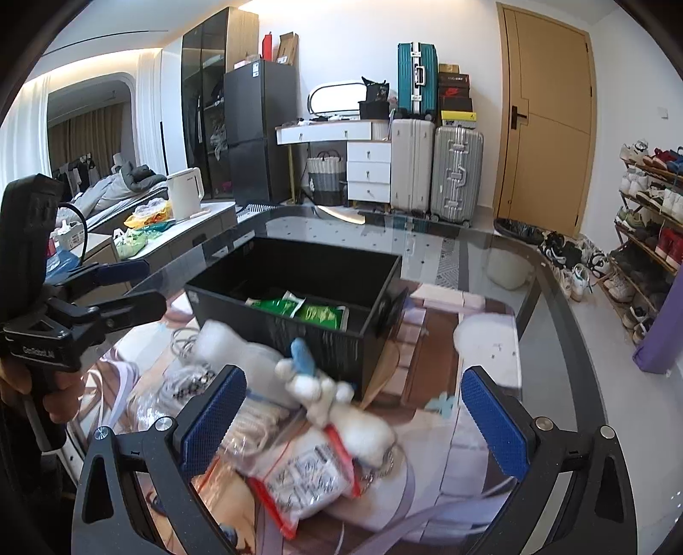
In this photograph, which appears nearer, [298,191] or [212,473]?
[212,473]

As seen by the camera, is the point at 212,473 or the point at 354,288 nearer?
the point at 212,473

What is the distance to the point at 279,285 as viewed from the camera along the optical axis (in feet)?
0.988

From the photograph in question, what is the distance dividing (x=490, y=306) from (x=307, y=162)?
2169 mm

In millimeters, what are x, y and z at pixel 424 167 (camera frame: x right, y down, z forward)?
(478, -891, 1618)

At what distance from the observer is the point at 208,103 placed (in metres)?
1.846

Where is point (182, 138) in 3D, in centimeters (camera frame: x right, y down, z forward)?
(-197.2, -180.7, 210.7)

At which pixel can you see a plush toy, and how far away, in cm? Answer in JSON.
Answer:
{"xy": [337, 410], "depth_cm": 15.4}

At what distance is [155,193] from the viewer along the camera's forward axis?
133.5 cm

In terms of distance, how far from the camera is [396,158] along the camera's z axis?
165.1 centimetres

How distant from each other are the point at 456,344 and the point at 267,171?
7.466ft

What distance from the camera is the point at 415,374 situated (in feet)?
0.702

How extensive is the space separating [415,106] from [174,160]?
109.13 inches

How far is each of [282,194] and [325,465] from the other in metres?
2.451

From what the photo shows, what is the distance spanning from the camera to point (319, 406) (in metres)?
0.148

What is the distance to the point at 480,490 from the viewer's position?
0.124 m

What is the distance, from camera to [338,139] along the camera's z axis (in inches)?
67.53

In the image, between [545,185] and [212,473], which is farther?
[545,185]
